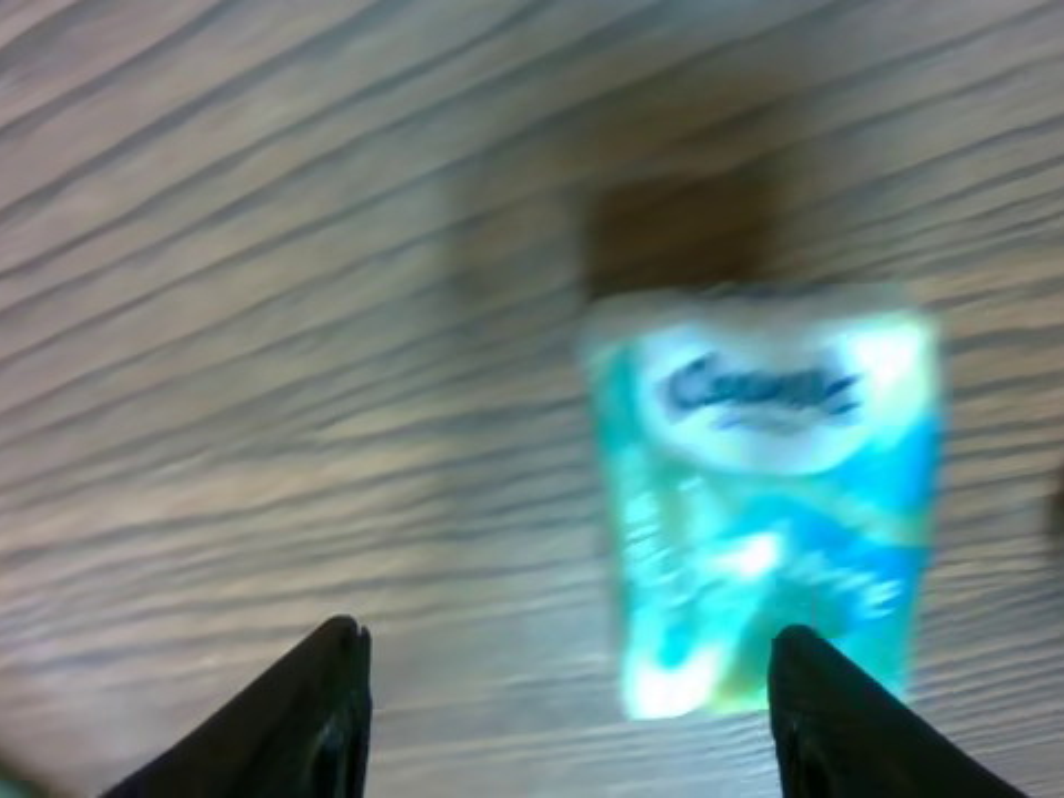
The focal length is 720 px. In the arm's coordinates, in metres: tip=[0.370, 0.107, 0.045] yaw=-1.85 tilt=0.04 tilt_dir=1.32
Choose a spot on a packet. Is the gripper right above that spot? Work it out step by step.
Packet: at (763, 510)
Spot straight below the gripper: (598, 540)
Gap right in the image ≈ 0.025 m
Gap up in the image ≈ 0.009 m
Image right, in the arm's axes = (cos(yaw), sin(yaw)) = (cos(-1.85), sin(-1.85)) = (-0.276, -0.961)
Image up, in the arm's axes = (-sin(yaw), cos(yaw)) = (0.961, -0.276)
Move = gap right × image right + gap up × image up = 0.025 × (-0.276, -0.961) + 0.009 × (0.961, -0.276) = (0.002, -0.027) m
New position = tip + move = (0.370, 0.107) + (0.002, -0.027) = (0.372, 0.080) m
Distance to move = √(0.002² + (-0.027)²) = 0.027 m
Lined up (within 0.02 m)? 0.027 ≥ 0.02, so no
